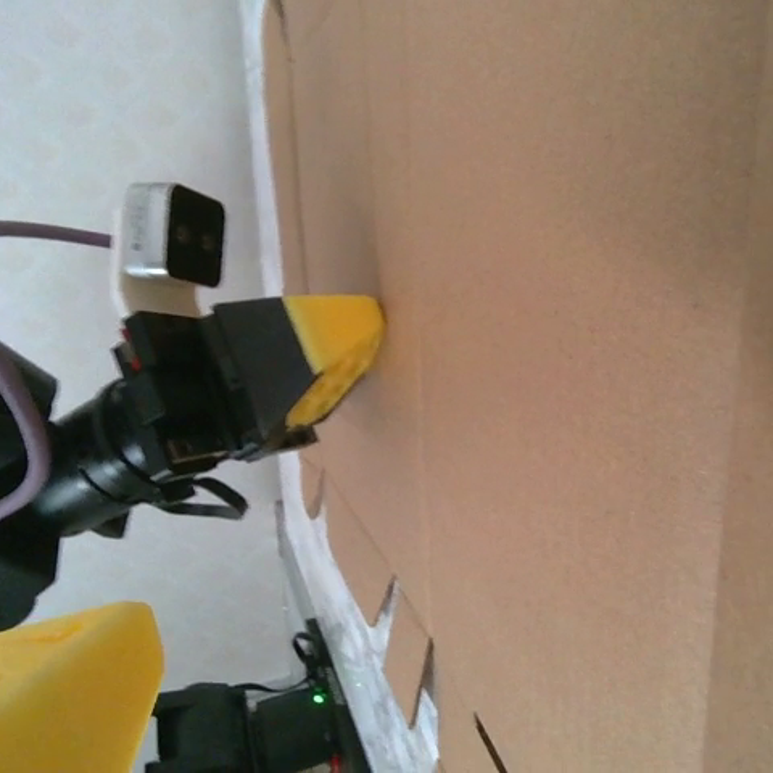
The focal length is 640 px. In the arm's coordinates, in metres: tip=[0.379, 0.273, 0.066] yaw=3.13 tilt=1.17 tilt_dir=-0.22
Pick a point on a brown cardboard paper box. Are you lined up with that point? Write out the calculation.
Brown cardboard paper box: pixel (643, 454)
Spot straight below the gripper: (720, 566)
Error right in the picture ~ -0.022 m
Error up in the picture ~ 0.014 m
Picture right, in the arm's axes = (cos(yaw), sin(yaw)) = (cos(3.13), sin(3.13)) = (-1.000, 0.012)
Picture up, in the arm's axes = (-sin(yaw), cos(yaw)) = (-0.012, -1.000)
Move = error right * picture right + error up * picture up = -0.022 * (-1.000, 0.012) + 0.014 * (-0.012, -1.000) = (0.022, -0.014) m
Goal = tip + move = (0.379, 0.273) + (0.022, -0.014) = (0.401, 0.259) m
Length of the move = sqrt(0.022**2 + (-0.014)**2) = 0.026 m
Lined up (within 0.02 m)? 0.026 >= 0.02, so no
